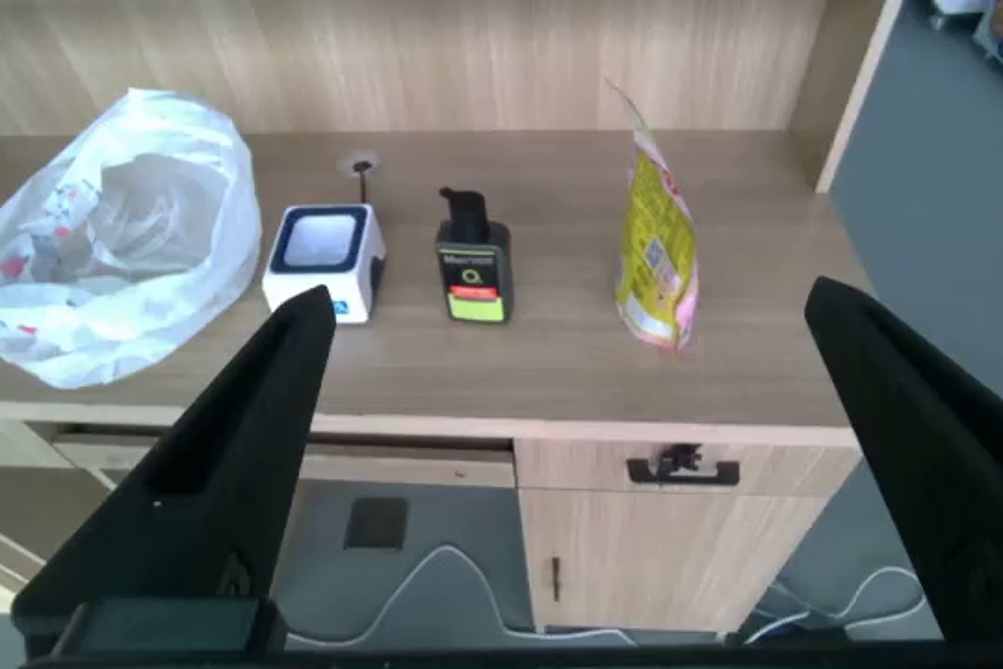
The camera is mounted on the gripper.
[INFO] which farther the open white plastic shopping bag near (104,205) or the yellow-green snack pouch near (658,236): the open white plastic shopping bag
